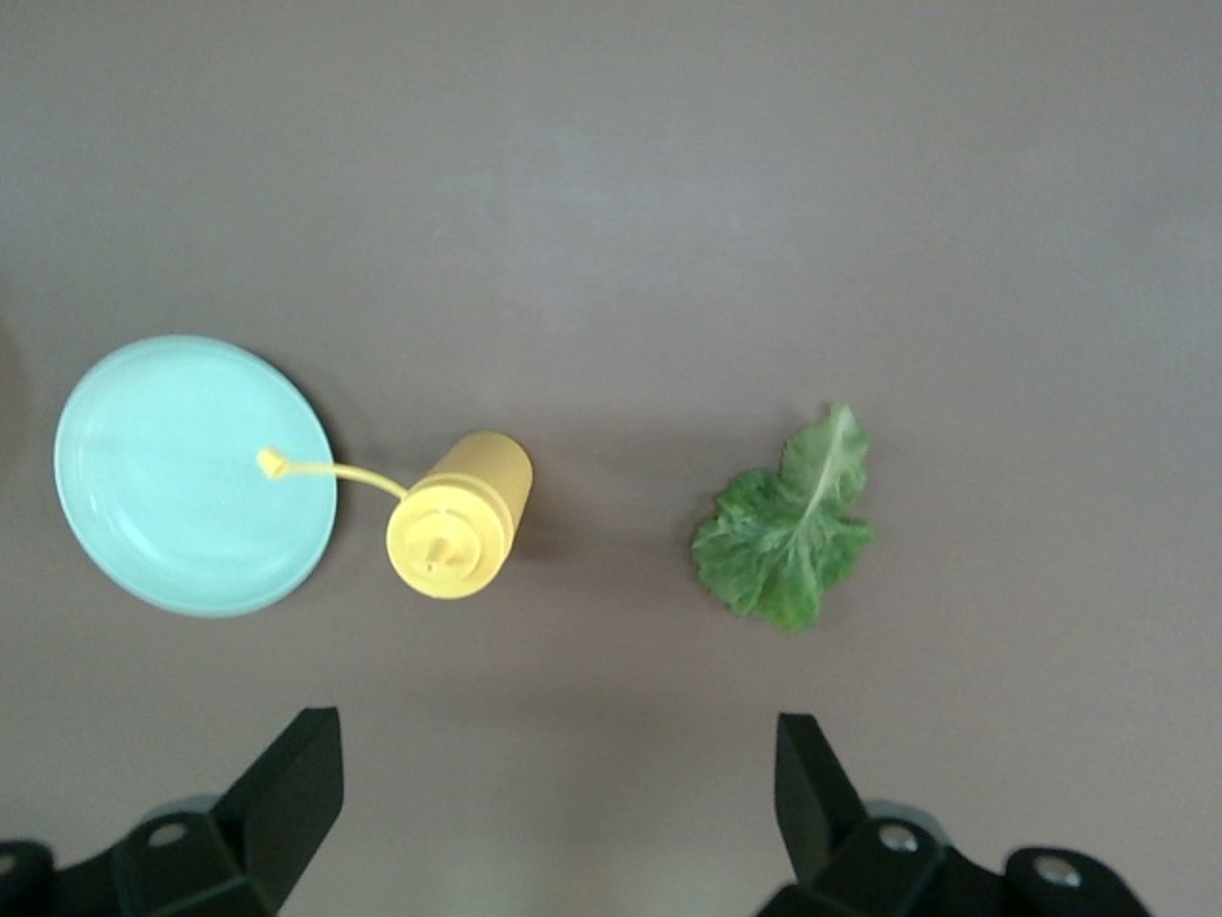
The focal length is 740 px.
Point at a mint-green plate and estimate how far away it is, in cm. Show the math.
Pixel: (167, 497)
Endpoints: (195, 337), (195, 614)
Apparent size = 614 - 337 = 277 px
True size ~ 20.1 cm
Depth = focal length * true size / apparent size = 740 * 20.1 / 277 = 53.7 cm
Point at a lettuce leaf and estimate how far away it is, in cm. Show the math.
Pixel: (778, 543)
Endpoints: (731, 606), (860, 429)
Apparent size = sqrt((860 - 731)**2 + (606 - 429)**2) = 219 px
True size ~ 15.8 cm
Depth = focal length * true size / apparent size = 740 * 15.8 / 219 = 53.4 cm
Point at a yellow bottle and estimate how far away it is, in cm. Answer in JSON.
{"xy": [451, 530], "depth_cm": 37.5}
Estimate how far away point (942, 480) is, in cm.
53.8
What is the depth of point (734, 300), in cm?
51.2
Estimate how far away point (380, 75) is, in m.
0.485
